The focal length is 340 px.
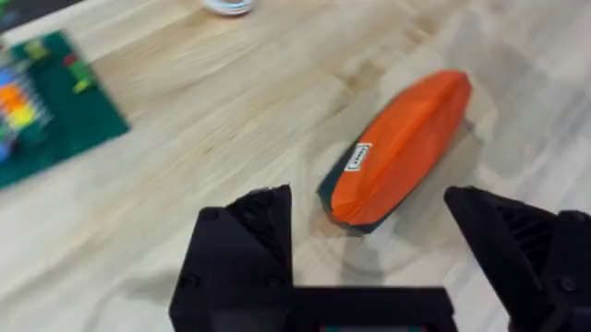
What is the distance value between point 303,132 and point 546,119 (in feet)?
1.24

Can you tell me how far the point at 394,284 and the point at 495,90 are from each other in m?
0.34

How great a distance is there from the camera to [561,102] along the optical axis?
1.705ft

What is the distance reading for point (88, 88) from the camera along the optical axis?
37.7 cm

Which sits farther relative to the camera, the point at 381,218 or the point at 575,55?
the point at 575,55

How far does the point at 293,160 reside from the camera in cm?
39.6

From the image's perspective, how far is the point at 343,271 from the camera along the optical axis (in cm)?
36.0

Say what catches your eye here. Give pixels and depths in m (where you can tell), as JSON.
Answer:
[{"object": "bag", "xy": [397, 148], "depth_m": 0.326}, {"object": "baseplate", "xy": [46, 102]}]

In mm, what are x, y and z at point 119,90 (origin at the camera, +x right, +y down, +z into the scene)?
(-200, -91, 388)

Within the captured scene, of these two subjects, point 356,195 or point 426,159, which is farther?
point 426,159

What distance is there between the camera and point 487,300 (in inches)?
14.99

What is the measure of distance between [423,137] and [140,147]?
0.994ft

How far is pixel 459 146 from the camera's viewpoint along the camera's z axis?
45.1cm

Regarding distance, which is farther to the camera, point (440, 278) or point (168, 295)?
point (440, 278)

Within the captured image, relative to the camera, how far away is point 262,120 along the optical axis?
0.41 m

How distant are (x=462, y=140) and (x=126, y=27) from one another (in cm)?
46.2

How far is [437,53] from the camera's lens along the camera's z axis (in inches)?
19.94

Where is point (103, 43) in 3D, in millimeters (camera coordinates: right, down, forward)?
(-229, -153, 407)
